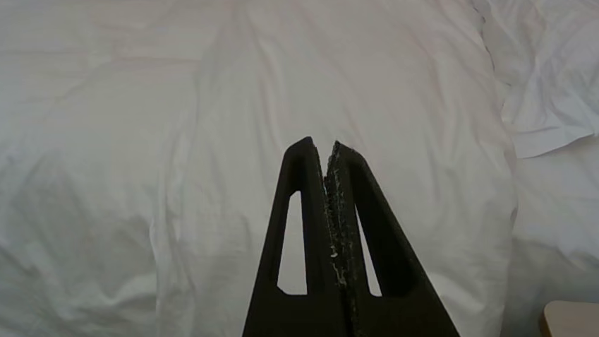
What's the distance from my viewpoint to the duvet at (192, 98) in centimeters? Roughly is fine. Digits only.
58
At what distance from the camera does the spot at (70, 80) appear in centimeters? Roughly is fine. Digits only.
64
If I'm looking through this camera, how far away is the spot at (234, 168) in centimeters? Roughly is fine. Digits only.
48
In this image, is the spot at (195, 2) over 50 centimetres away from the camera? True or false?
True
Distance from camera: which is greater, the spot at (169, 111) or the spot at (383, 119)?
spot at (169, 111)
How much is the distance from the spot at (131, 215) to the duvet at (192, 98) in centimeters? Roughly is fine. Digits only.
17
